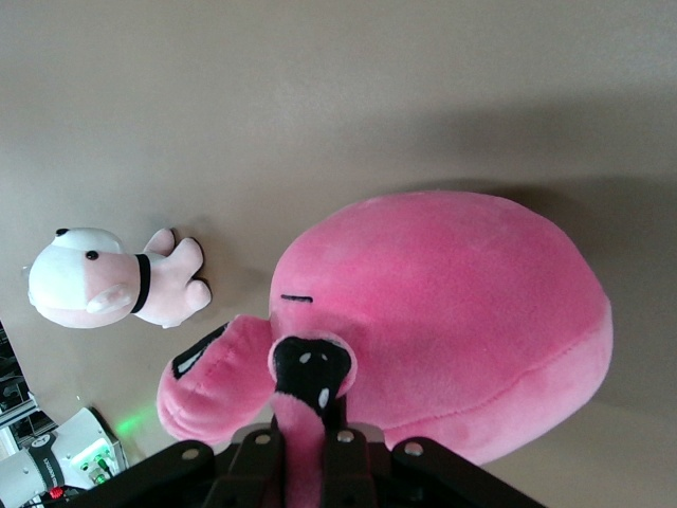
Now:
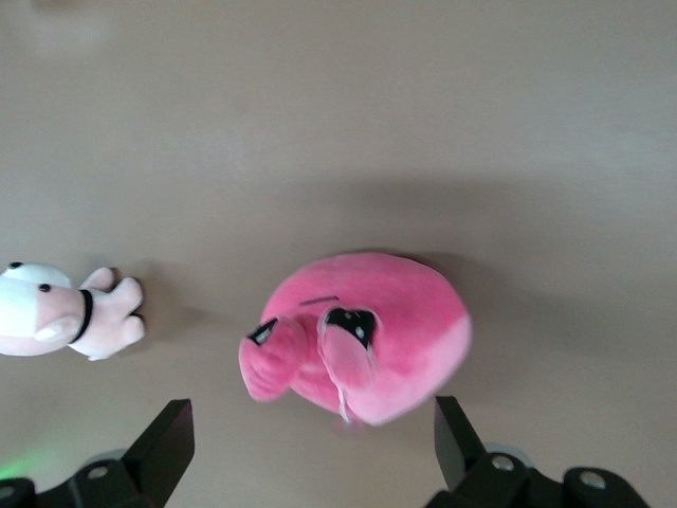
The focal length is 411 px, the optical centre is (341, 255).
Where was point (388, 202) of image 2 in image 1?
[496, 97]
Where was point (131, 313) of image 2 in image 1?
[193, 277]
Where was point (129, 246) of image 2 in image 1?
[183, 202]
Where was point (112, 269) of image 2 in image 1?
[171, 230]
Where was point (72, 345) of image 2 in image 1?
[137, 314]
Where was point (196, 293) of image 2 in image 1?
[255, 252]
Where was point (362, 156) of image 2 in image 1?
[450, 29]
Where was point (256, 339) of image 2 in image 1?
moved
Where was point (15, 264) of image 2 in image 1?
[61, 230]
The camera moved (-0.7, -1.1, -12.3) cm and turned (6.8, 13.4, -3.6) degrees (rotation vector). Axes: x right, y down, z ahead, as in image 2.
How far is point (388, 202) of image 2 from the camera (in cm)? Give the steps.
Match in image 1: (496, 97)
Lens distortion: small
Without the rotation = (496, 97) rotated by (-6.8, -13.4, 3.6) degrees = (397, 164)
Disparity in y = 164 − 202 = -38 px
Pixels from centre = 164 − 255 = -91 px
Depth = (focal length × move down − pixels from centre × move ahead) ÷ disparity = (411 × (-1.1) − (-91) × (-12.3)) ÷ (-38) = (-452.1 − 1119.3) ÷ (-38) = -1571.4 ÷ (-38) = 41.4 cm
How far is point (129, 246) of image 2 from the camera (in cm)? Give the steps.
Match in image 1: (183, 202)
Lens distortion: small
Without the rotation = (183, 202) rotated by (-6.8, -13.4, 3.6) degrees = (65, 233)
Disparity in x = 65 − 129 = -64 px
Pixels from centre = 65 − 341 = -276 px
Depth = (focal length × move right − pixels from centre × move ahead) ÷ disparity = (411 × (-0.7) − (-276) × (-12.3)) ÷ (-64) = (-287.7 − 3394.8) ÷ (-64) = -3682.5 ÷ (-64) = 57.5 cm
